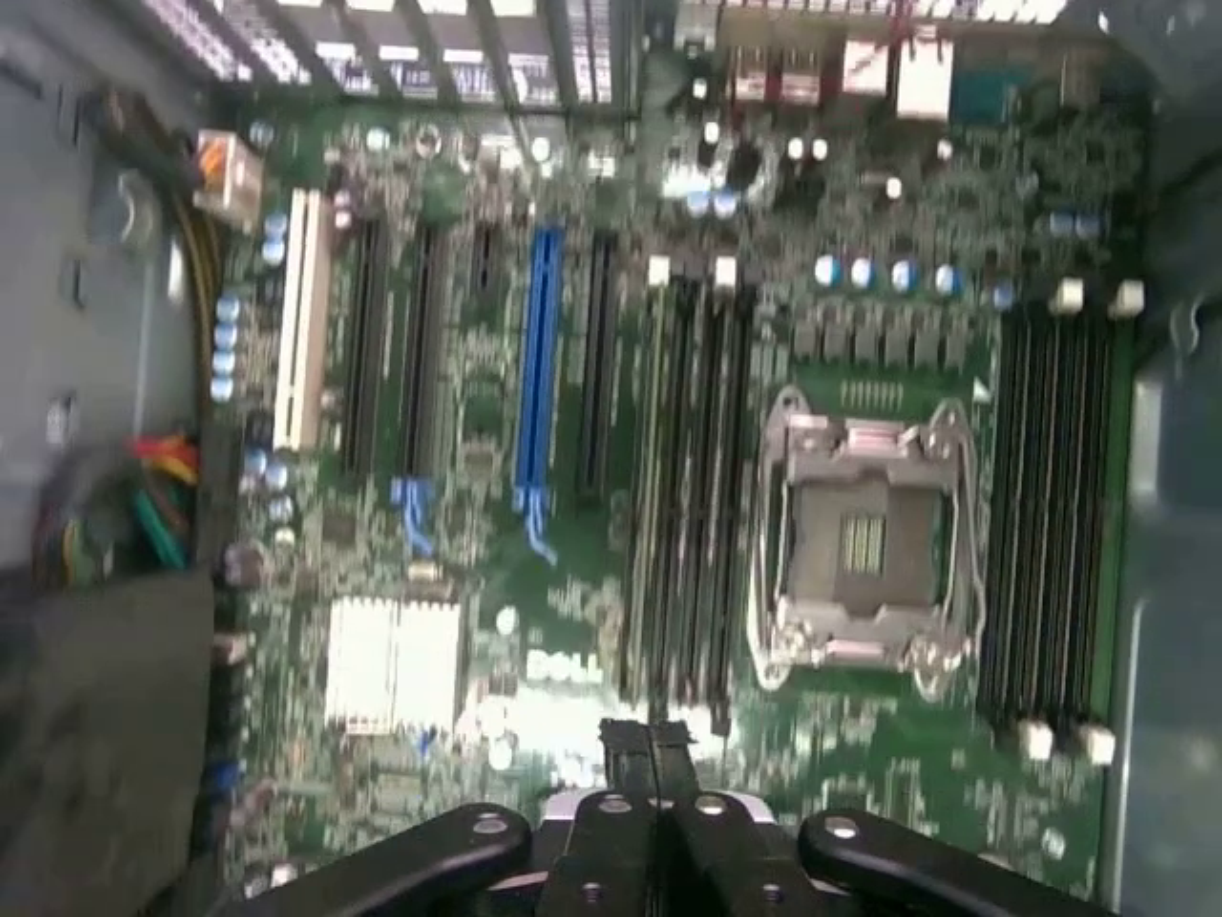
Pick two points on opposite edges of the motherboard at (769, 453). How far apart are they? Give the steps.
Actual span ≈ 30.9 cm
Opposite edges: (242, 442), (1125, 462)
Span in pixels = √((1125 - 242)² + (462 - 442)²) = 883 px
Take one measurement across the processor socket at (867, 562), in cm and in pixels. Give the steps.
Actual span ≈ 8.4 cm
Opposite edges: (862, 665), (876, 421)
Span in pixels = √((876 - 862)² + (665 - 421)²) = 244 px
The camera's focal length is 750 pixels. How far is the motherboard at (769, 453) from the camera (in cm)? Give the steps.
Depth = focal length · actual span / span in pixels = 750 · 30.9 / 883 = 26.2 cm
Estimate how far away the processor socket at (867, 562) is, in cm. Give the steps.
Depth = focal length · actual span / span in pixels = 750 · 8.4 / 244 = 25.8 cm
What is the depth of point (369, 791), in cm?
26.3
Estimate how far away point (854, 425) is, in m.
0.26
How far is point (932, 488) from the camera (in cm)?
25.7
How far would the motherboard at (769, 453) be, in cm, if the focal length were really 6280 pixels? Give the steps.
Depth = focal length · actual span / span in pixels = 6280 · 30.9 / 883 = 219.8 cm
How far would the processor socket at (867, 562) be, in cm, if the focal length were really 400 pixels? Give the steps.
Depth = focal length · actual span / span in pixels = 400 · 8.4 / 244 = 13.8 cm
